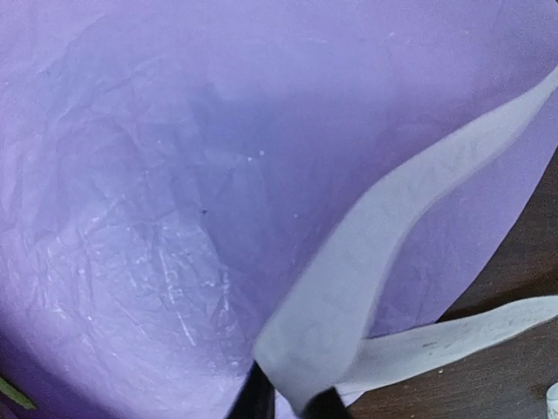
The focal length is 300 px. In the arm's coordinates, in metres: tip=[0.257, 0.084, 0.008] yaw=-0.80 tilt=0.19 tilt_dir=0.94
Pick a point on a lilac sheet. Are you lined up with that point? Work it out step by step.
Lilac sheet: pixel (188, 143)
Going straight down, the gripper lands at: (288, 366)
Offset right in the image: about -0.025 m
Offset up in the image: about 0.075 m
Image right, in the arm's axes = (cos(yaw), sin(yaw)) = (cos(-0.80), sin(-0.80)) = (0.697, -0.717)
Image up, in the arm's axes = (-sin(yaw), cos(yaw)) = (0.717, 0.697)
Move = offset right * image right + offset up * image up = -0.025 * (0.697, -0.717) + 0.075 * (0.717, 0.697) = (0.036, 0.070) m
Goal = tip + move = (0.257, 0.084) + (0.036, 0.070) = (0.293, 0.154) m
Distance to move = sqrt(0.036^2 + 0.070^2) = 0.079 m
Lined up (within 0.02 m)? 0.079 >= 0.02, so no
